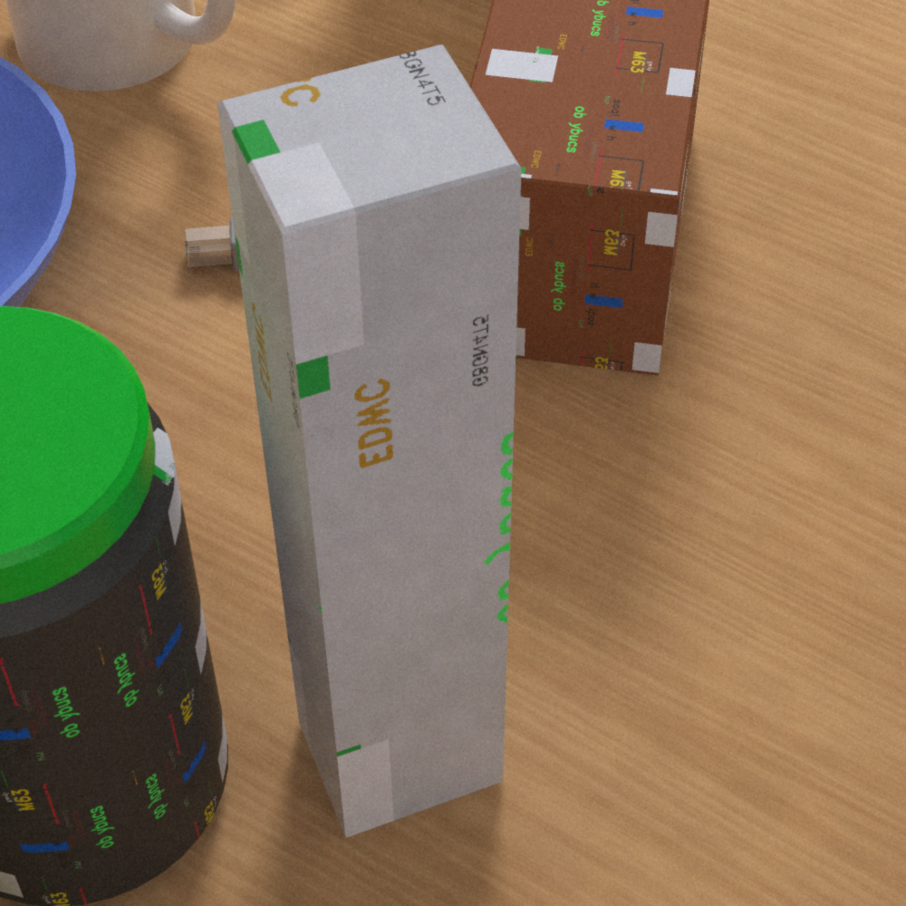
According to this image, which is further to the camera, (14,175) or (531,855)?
(14,175)

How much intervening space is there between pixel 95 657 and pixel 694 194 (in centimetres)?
32.3

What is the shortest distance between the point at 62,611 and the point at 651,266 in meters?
0.238

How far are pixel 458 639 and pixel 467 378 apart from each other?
0.090 meters

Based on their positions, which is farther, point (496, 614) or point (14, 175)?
point (14, 175)

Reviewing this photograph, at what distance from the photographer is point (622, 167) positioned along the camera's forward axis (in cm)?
53.7

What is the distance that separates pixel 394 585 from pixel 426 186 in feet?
0.372

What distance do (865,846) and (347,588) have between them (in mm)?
170

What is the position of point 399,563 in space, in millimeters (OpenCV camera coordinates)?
(-12, 24, 403)

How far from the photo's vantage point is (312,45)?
0.696 meters

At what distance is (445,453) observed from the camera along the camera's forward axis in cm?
38.1

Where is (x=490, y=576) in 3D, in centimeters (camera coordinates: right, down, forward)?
(0.9, 2.8, 42.1)

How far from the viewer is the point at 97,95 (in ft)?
2.225

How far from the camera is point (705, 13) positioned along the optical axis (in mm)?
584

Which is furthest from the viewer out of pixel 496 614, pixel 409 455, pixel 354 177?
pixel 496 614

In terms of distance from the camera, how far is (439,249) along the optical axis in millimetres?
336

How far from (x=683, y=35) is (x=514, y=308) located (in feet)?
0.820

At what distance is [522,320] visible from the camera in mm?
579

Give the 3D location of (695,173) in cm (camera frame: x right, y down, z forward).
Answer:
(8.5, -9.8, 64.9)

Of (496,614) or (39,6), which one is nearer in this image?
(496,614)

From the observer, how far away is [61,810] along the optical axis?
16.98 inches

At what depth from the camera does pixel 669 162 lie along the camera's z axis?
53.9cm

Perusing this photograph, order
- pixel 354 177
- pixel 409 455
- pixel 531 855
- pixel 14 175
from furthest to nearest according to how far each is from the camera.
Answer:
1. pixel 14 175
2. pixel 531 855
3. pixel 409 455
4. pixel 354 177
